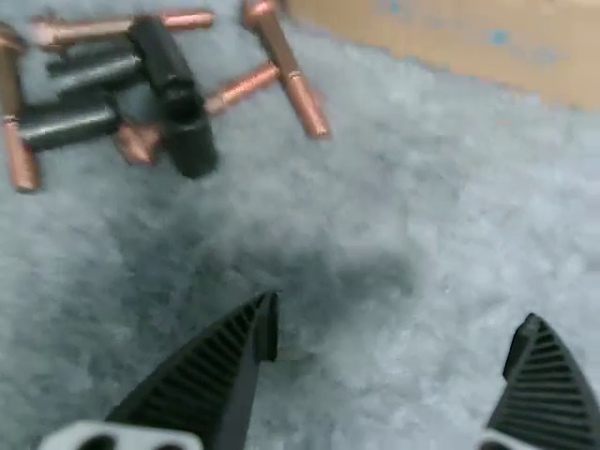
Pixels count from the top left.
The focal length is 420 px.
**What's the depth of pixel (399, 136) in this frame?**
18.3 cm

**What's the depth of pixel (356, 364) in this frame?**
14.9 cm

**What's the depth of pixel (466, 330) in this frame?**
15.7 cm

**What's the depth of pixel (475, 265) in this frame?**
16.5 cm

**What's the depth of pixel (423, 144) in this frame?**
18.2 cm

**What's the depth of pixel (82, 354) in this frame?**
14.2 cm

